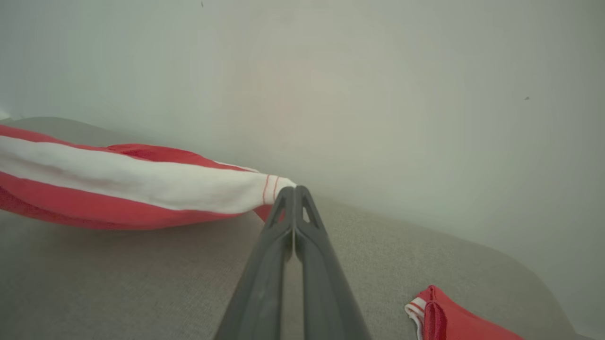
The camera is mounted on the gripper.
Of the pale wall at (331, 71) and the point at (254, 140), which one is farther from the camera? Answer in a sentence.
For the point at (254, 140) versus the pale wall at (331, 71), the deeper object is the point at (254, 140).
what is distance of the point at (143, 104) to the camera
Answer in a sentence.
Looking through the camera, the point at (143, 104) is about 22.6 inches away.
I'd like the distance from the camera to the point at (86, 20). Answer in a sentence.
In this image, the depth of the point at (86, 20) is roughly 19.9 inches.
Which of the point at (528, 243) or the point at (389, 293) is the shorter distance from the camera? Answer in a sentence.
Of the point at (528, 243) and the point at (389, 293), nearest the camera position is the point at (389, 293).
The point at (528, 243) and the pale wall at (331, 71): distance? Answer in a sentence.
As the crow flies, the point at (528, 243) to the pale wall at (331, 71) is 21.7 inches.
